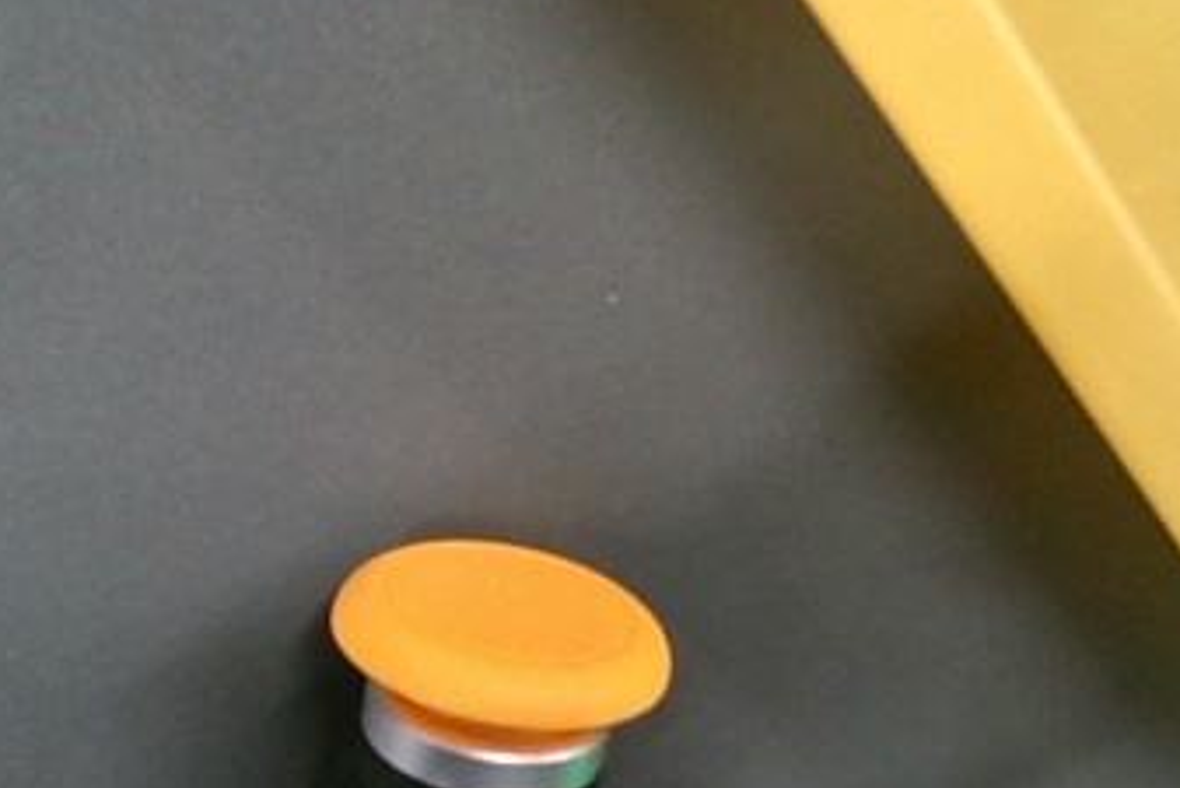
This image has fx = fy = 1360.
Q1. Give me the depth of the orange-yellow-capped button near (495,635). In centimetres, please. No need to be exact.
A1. 15

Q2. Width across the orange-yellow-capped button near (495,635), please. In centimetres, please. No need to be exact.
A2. 4

